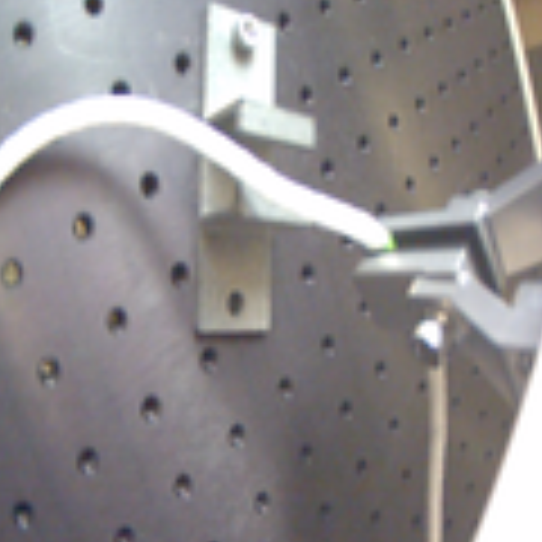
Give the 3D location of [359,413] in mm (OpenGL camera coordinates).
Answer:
(40, -48, -209)

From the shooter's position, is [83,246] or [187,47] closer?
[83,246]

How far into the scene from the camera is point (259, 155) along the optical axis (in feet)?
0.53

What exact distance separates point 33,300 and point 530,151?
34.3cm

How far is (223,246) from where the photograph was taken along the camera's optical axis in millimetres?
165

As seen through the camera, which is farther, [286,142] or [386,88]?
[386,88]

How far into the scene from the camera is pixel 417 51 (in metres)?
0.24

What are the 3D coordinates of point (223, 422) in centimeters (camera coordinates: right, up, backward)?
(-1.7, -4.1, -16.8)

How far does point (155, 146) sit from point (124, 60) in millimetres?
24

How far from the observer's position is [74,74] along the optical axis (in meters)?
0.14

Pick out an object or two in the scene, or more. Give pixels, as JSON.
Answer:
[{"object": "cable", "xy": [119, 110]}]

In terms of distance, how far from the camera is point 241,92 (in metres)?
0.17

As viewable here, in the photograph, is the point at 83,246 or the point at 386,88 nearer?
the point at 83,246

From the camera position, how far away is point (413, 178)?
0.23m

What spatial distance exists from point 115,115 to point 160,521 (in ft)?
0.33

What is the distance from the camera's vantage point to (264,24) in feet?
0.57

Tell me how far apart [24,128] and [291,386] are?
0.12 meters

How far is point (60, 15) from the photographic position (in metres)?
0.13
